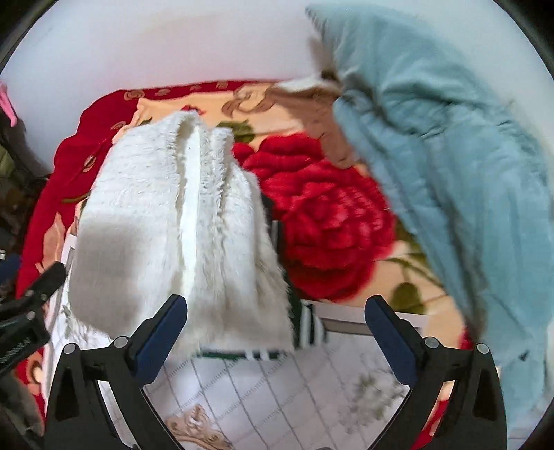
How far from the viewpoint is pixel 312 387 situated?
11.28 inches

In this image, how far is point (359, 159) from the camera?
467 millimetres

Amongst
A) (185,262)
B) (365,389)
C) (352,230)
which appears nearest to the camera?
(185,262)

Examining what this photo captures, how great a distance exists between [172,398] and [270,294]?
28.5 centimetres

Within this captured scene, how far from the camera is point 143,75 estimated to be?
0.526 m

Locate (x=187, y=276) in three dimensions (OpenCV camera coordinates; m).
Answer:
(-0.081, 0.038, 0.182)

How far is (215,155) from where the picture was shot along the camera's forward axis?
8.90 inches

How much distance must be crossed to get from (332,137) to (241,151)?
22.9cm

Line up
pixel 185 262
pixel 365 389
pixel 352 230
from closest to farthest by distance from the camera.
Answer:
pixel 185 262
pixel 365 389
pixel 352 230

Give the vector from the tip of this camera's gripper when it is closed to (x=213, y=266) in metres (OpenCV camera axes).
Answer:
(-0.059, -0.008, 0.063)

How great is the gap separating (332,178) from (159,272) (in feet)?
1.307

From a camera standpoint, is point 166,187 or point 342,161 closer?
point 166,187

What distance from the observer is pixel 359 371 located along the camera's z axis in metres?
0.302

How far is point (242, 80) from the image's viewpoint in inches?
24.42

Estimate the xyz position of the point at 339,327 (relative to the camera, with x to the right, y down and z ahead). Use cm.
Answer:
(11.5, 16.3, 33.9)

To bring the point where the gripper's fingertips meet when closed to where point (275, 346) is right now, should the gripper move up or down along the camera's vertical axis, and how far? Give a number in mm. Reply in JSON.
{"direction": "down", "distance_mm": 86}

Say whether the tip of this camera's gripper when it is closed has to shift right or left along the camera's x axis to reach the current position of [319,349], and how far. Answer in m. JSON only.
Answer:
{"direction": "right", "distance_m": 0.075}

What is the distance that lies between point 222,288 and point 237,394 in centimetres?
22.8

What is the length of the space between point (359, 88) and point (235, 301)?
47.9cm

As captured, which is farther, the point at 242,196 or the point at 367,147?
the point at 367,147

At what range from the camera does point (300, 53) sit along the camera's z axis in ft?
1.689

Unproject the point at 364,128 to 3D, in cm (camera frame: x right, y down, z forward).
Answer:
(20.4, -24.4, 41.1)

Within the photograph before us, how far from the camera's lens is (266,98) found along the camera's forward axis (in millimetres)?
567

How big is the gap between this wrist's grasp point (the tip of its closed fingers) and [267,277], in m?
0.091

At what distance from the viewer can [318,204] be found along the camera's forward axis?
0.424 m

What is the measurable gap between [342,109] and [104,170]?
514mm

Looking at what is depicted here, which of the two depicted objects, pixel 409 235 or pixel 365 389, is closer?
pixel 365 389
